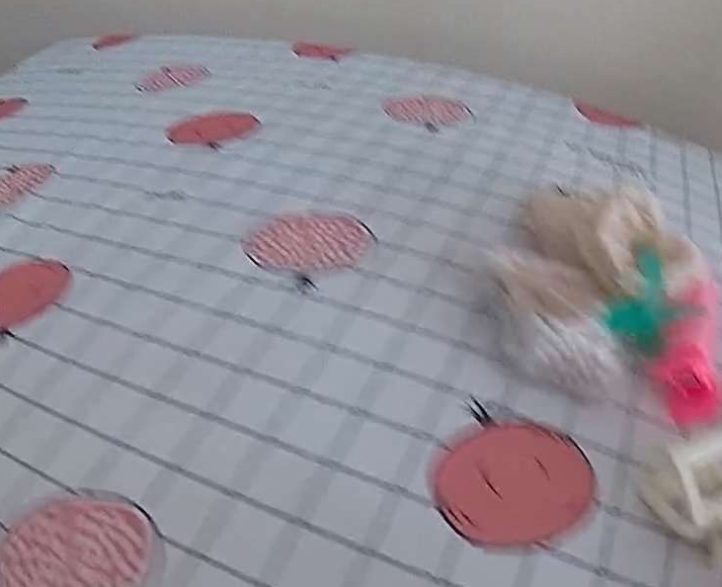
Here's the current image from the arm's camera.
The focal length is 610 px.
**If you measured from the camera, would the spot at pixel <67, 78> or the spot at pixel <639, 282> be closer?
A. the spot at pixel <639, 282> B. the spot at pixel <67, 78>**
A. the spot at pixel <639, 282>

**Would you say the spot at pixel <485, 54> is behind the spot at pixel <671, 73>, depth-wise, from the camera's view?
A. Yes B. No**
A. Yes

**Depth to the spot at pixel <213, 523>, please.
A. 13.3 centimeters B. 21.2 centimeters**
B. 21.2 centimeters

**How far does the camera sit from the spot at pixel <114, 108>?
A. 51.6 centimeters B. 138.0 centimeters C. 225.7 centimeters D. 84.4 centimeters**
A. 51.6 centimeters

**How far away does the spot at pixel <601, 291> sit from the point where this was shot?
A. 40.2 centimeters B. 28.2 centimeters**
B. 28.2 centimeters

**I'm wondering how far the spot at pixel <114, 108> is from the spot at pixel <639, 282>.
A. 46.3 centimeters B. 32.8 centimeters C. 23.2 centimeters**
A. 46.3 centimeters

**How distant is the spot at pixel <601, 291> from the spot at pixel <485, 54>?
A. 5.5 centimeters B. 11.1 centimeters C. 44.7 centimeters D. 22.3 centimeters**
C. 44.7 centimeters

